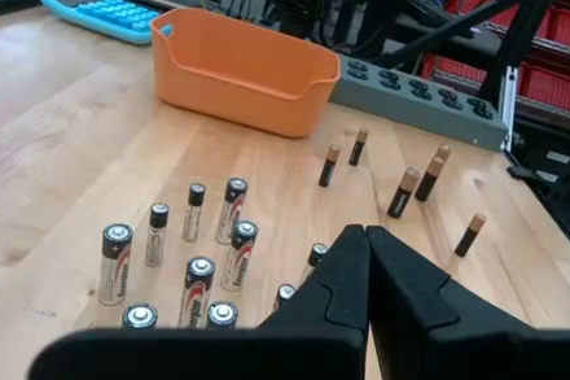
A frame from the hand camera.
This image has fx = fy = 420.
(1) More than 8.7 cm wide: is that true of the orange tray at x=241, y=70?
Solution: yes
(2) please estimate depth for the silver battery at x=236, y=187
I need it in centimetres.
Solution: About 28 cm.
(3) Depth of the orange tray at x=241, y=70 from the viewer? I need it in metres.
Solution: It's about 0.55 m away.
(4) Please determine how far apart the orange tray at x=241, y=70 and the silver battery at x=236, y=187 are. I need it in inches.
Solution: Approximately 12 in.
